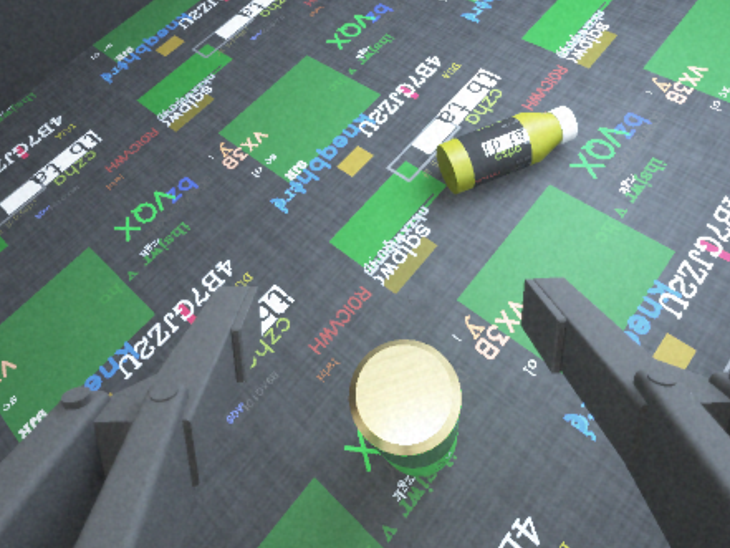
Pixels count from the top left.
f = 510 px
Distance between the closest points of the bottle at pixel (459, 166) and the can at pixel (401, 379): 16.3 cm
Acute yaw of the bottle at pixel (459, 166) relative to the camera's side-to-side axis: 20°
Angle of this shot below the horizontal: 64°
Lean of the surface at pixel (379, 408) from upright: 90°
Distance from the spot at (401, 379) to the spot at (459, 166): 21.6 cm
